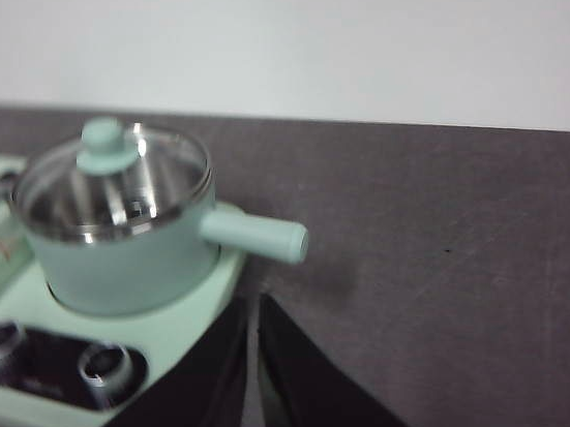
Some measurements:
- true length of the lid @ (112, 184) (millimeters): 146
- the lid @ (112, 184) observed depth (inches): 14
